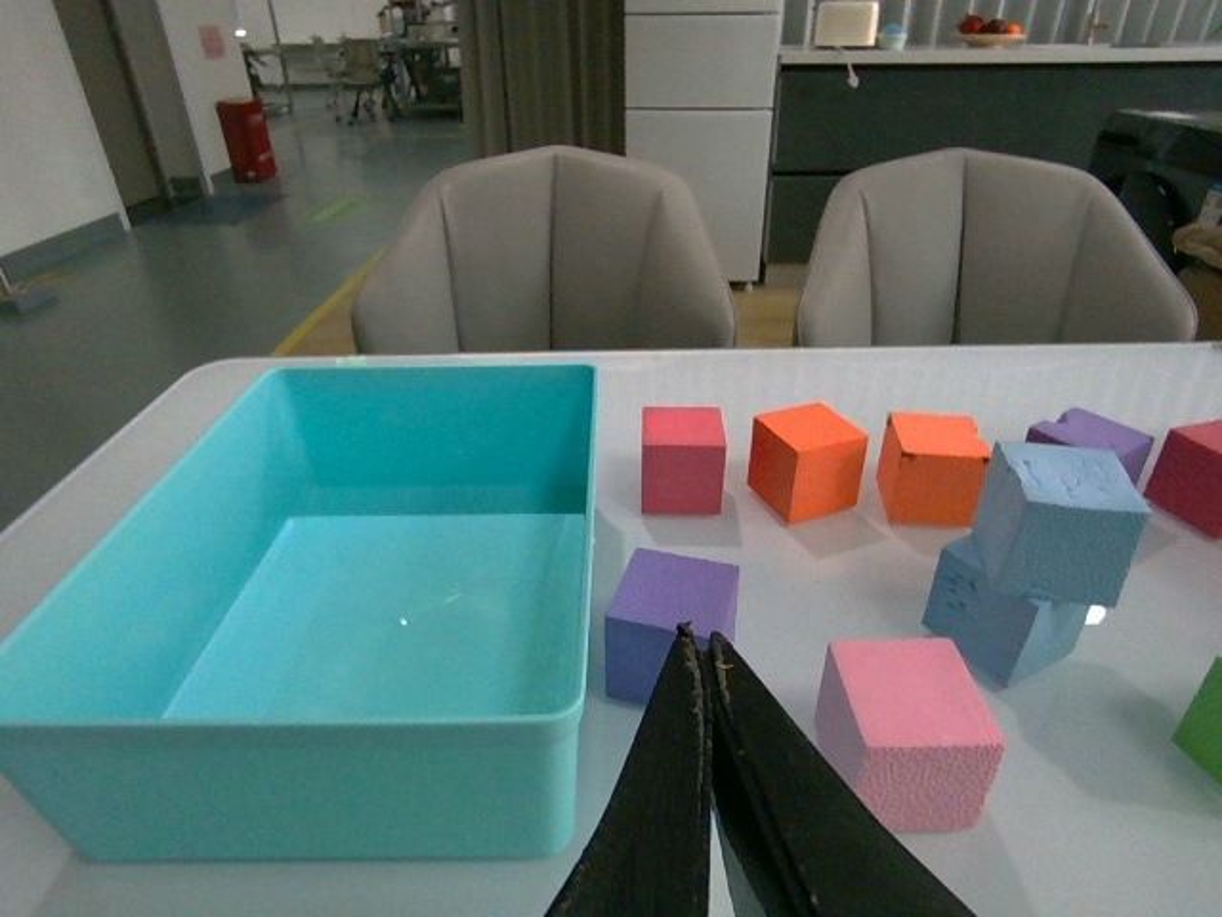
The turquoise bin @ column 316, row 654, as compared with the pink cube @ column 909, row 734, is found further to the left in the image.
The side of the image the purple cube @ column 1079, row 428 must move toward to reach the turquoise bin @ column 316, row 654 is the left.
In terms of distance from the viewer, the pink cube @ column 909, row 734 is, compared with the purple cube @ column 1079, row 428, closer.
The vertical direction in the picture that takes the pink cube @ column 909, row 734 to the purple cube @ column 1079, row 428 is up.
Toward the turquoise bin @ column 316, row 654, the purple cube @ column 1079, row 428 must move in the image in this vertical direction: down.
